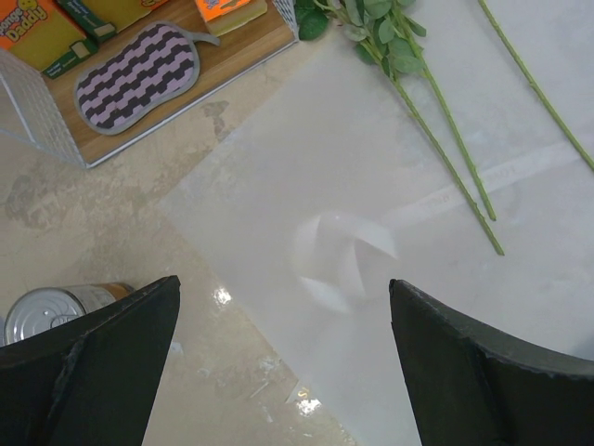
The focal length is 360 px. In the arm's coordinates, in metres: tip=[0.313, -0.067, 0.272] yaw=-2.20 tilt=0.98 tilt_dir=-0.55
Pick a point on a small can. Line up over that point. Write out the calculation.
Small can: at (44, 308)
Going straight down, the gripper lands at: (318, 279)
Gap right in the picture ≈ -0.233 m
Gap up in the picture ≈ -0.026 m
Picture right, in the arm's axes = (cos(yaw), sin(yaw)) = (cos(-2.20), sin(-2.20)) = (-0.589, -0.808)
Picture up, in the arm's axes = (-sin(yaw), cos(yaw)) = (0.808, -0.589)
Move = gap right × picture right + gap up × picture up = -0.233 × (-0.589, -0.808) + (-0.026) × (0.808, -0.589) = (0.116, 0.204) m
New position = tip + move = (0.313, -0.067) + (0.116, 0.204) = (0.429, 0.137) m
Distance to move = √(0.116² + 0.204²) = 0.235 m
Already lined up (within 0.02 m)? 0.235 ≥ 0.02, so no
